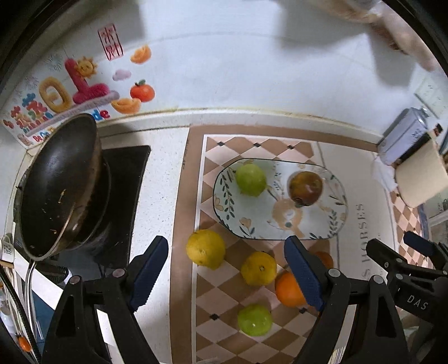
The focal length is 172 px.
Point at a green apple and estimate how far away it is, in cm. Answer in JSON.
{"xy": [250, 179], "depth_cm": 28.9}
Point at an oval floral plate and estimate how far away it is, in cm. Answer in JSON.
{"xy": [331, 221], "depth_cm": 29.5}
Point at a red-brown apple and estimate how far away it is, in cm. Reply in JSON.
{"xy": [305, 187], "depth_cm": 27.9}
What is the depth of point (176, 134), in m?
0.397
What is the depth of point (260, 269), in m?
0.228
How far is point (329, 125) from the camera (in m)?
0.376
